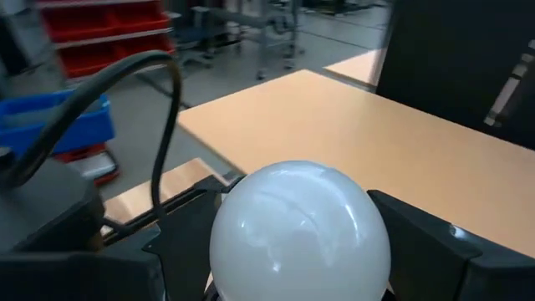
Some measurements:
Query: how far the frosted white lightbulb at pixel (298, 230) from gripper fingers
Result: around 3.7 cm
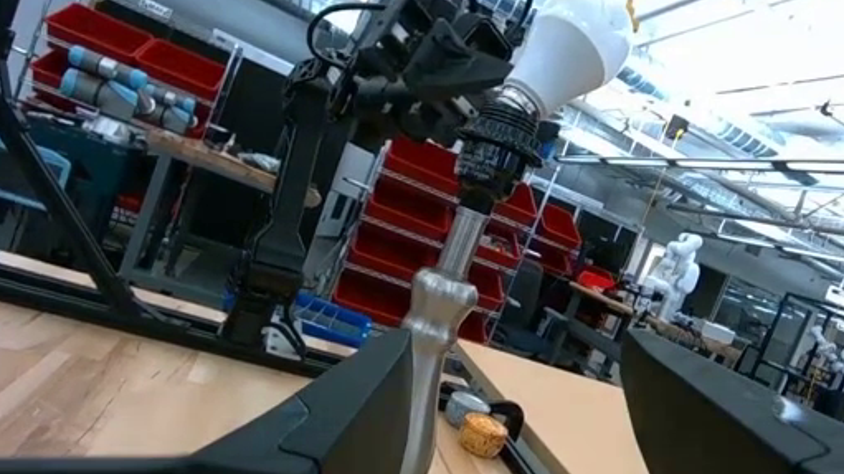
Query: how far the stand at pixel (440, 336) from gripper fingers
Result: around 19.3 cm
